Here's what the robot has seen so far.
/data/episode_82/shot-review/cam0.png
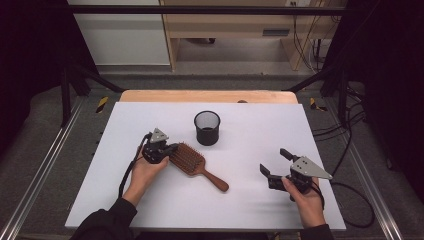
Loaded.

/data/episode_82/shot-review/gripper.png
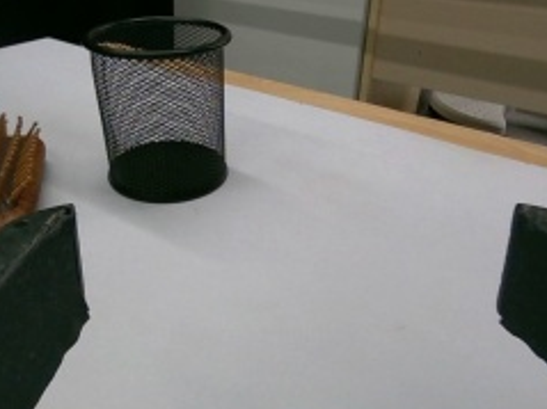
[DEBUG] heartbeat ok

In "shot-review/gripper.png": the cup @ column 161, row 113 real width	7.6 cm
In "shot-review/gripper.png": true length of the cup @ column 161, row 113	12.5 cm
